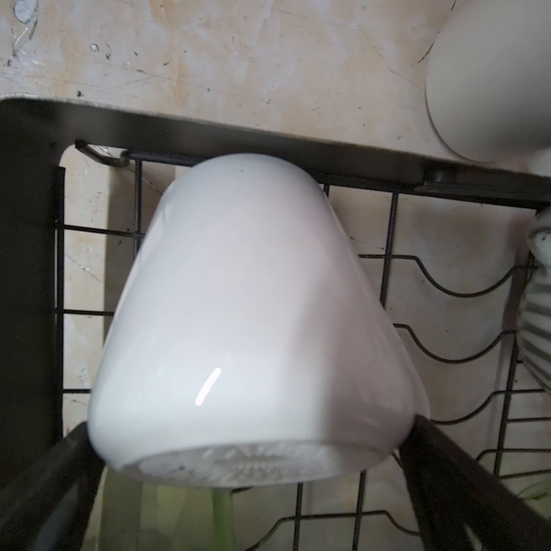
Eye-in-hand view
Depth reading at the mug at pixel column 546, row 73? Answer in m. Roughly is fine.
0.12 m.
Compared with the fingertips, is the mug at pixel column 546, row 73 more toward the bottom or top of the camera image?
Top.
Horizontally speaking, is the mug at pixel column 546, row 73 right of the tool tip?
Yes.
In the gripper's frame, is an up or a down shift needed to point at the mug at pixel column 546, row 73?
Up.
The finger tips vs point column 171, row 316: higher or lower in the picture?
Lower.
